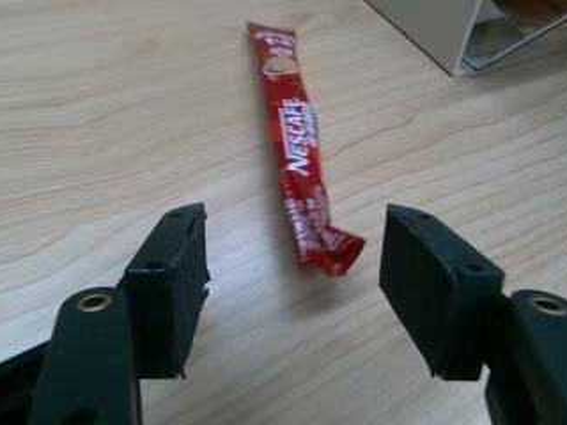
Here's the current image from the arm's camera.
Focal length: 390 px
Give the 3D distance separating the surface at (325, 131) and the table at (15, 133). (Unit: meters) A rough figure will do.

0.13 metres.

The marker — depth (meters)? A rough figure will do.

Marker not visible.

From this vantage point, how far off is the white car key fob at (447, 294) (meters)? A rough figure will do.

Can't see any white car key fob.

